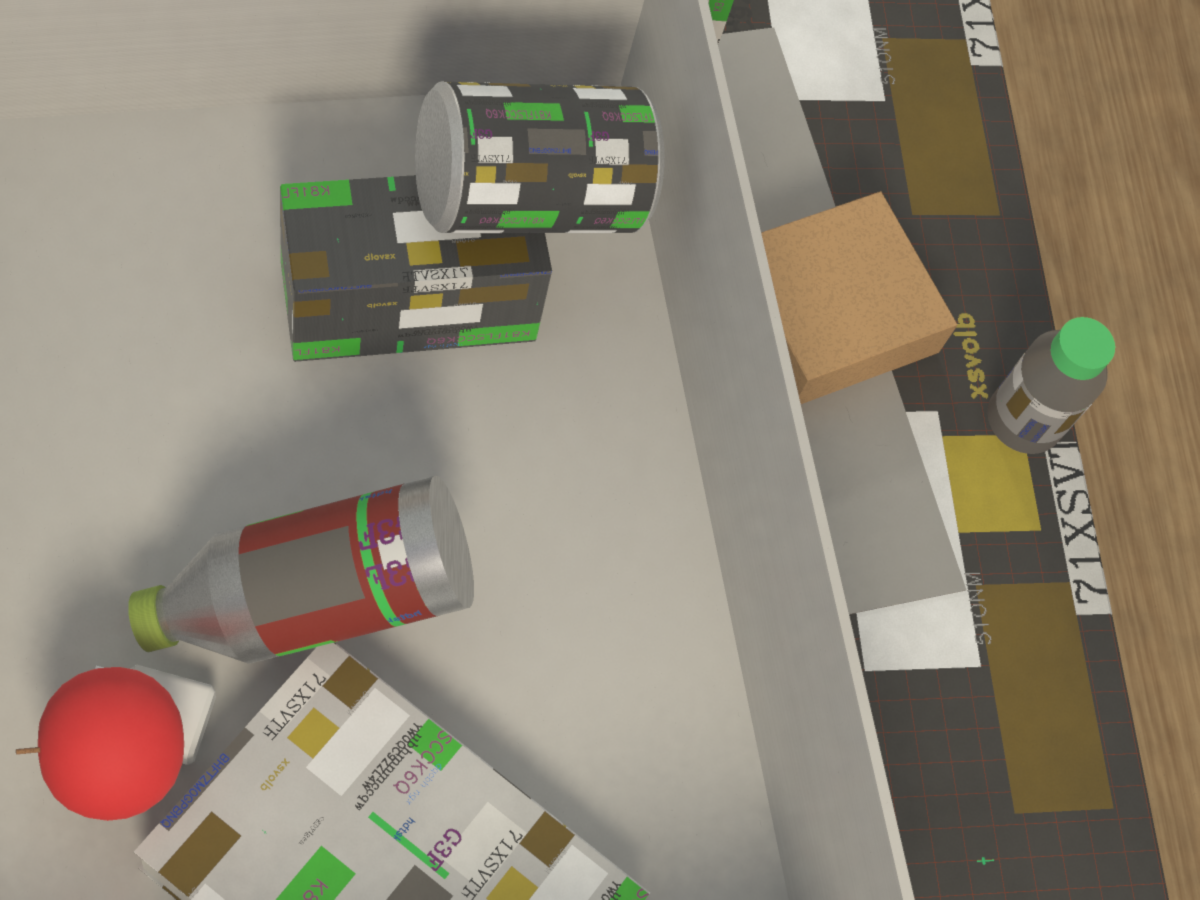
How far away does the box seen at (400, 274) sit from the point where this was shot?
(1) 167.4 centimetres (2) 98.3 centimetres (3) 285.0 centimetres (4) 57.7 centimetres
(2) 98.3 centimetres
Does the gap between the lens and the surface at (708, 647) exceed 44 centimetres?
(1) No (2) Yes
(2) Yes
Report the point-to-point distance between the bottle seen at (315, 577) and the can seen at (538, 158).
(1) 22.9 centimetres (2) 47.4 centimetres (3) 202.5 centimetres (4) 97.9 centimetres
(1) 22.9 centimetres
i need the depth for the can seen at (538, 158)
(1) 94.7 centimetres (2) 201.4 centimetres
(1) 94.7 centimetres
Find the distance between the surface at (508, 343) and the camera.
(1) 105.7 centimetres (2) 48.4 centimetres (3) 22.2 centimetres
(1) 105.7 centimetres
